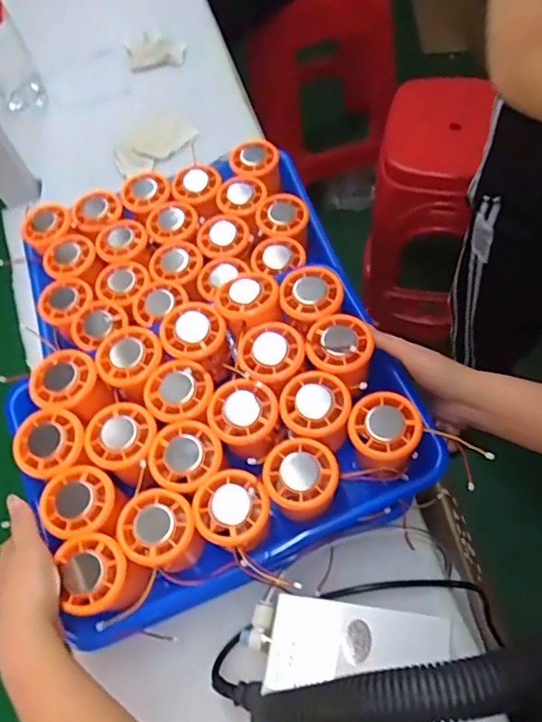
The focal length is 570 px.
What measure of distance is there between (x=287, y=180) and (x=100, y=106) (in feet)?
1.02

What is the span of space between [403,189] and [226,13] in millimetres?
697

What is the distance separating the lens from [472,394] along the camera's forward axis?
1.490 ft

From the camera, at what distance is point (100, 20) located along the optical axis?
1140 mm

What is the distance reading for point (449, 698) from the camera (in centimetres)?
24.7

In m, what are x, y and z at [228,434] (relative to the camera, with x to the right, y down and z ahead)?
(-0.032, 0.062, 0.460)

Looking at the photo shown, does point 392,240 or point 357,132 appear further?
point 357,132

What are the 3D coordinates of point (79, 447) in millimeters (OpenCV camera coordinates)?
(-150, 72, 467)

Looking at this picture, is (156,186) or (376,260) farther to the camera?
(376,260)

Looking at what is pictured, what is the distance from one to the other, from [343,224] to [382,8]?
52.6 cm

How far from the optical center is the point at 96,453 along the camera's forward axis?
463 millimetres

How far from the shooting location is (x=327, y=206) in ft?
5.61

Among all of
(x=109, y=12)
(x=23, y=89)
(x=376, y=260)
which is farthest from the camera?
(x=376, y=260)

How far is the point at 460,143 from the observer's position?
1.14m

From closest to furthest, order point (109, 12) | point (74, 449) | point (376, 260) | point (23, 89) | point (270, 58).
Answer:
point (74, 449)
point (23, 89)
point (109, 12)
point (376, 260)
point (270, 58)

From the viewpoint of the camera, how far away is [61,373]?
50.7cm

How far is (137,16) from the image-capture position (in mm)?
1134

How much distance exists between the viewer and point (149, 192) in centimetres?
69.8

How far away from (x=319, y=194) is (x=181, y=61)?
86.2 centimetres

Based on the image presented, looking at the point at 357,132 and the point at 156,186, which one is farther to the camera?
the point at 357,132

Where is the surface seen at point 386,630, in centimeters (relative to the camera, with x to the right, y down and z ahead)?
(8.2, 19.1, 37.4)

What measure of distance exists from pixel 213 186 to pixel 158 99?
0.31 meters

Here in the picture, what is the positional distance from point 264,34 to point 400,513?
4.422ft
